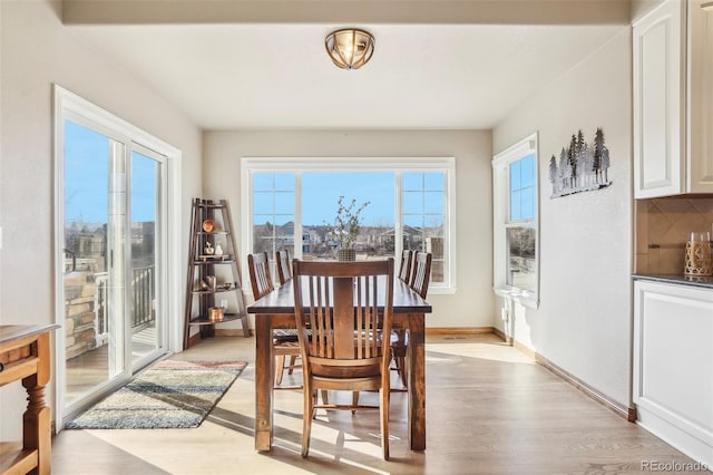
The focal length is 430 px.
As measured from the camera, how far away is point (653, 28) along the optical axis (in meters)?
2.44

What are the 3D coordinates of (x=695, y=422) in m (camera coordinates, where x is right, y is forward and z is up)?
(1.70, 2.13, -0.92)

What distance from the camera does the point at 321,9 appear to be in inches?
101

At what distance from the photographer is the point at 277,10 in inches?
101

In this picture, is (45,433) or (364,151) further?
(364,151)

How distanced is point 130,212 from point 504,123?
382 cm

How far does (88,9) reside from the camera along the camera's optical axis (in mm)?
2551

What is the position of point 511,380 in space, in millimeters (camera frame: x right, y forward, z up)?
(1249, 3418, -1150)

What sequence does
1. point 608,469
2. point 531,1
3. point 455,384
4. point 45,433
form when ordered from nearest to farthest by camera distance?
point 45,433
point 608,469
point 531,1
point 455,384

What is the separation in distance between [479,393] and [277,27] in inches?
112

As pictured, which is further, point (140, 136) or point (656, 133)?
point (140, 136)

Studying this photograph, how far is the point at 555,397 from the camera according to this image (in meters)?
3.05

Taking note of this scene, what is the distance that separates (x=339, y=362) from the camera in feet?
7.12

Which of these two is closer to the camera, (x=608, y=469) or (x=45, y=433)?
(x=45, y=433)

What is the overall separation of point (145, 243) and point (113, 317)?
79 cm

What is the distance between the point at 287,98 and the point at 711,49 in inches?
118

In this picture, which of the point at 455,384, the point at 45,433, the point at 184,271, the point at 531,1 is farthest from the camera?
the point at 184,271

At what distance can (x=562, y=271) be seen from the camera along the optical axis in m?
3.48

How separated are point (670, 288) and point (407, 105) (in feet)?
8.80

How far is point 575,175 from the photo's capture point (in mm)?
3244

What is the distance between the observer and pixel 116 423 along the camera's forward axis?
263cm

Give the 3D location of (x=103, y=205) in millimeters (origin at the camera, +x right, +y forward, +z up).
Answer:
(-1854, 3111, 232)

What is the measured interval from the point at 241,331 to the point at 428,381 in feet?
8.39
